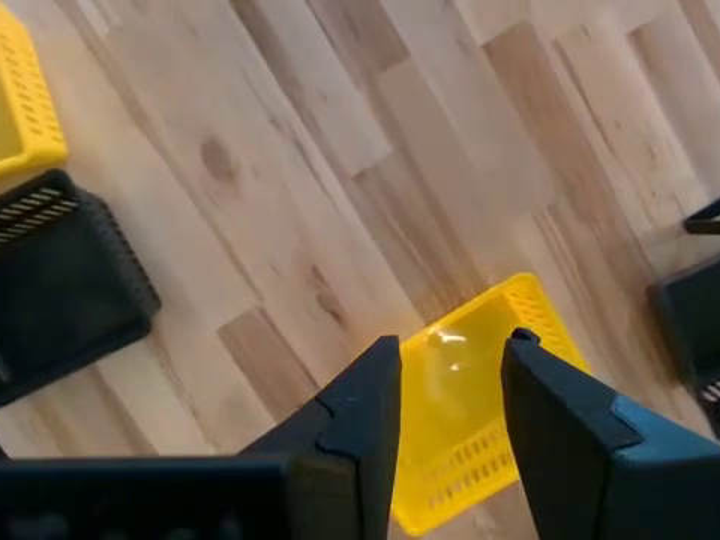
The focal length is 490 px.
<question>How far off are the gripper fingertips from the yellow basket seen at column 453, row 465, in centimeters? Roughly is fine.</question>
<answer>Approximately 28 cm</answer>
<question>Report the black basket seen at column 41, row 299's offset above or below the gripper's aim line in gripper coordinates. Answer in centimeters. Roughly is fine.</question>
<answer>Down 8 cm</answer>
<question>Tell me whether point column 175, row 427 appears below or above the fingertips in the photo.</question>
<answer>Below</answer>
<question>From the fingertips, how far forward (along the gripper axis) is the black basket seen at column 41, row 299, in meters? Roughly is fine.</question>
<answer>Approximately 0.22 m</answer>
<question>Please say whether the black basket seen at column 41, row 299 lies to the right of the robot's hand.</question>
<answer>No</answer>
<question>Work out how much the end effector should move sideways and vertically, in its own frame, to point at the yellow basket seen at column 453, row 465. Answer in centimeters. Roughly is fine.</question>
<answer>Right 2 cm, then down 20 cm</answer>
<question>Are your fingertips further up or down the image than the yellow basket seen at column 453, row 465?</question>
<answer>Up</answer>
